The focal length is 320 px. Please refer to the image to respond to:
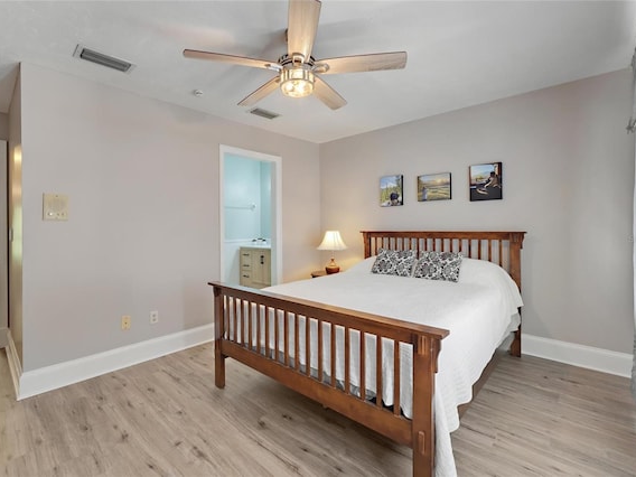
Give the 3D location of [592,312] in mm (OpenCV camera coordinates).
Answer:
(2377, 645, 2824)

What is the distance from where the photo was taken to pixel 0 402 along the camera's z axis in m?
2.21

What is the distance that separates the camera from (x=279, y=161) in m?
4.28

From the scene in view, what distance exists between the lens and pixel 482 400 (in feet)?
7.55

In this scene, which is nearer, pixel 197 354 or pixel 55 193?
pixel 55 193

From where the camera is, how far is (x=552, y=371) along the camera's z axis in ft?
9.05

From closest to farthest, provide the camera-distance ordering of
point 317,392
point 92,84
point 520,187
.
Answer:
point 317,392 → point 92,84 → point 520,187

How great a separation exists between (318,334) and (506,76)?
8.68 feet

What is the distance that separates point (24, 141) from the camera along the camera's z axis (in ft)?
7.64

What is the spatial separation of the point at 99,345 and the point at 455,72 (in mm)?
3767

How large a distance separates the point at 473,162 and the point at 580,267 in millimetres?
1363

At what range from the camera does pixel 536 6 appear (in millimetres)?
1862

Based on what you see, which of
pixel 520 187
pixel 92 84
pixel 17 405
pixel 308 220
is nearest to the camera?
pixel 17 405

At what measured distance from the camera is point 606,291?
276 centimetres

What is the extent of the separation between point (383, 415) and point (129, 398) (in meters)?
1.88

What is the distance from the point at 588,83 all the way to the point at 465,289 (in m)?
2.09

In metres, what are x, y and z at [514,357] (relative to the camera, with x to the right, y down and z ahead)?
(1.85, 1.13, 3.06)

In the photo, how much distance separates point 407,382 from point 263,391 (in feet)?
4.35

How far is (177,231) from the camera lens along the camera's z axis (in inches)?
127

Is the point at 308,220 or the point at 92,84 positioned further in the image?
the point at 308,220

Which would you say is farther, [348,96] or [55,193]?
[348,96]

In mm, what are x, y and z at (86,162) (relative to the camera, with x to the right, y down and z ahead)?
(-1946, -635, 2631)

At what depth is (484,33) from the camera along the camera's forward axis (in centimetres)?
210
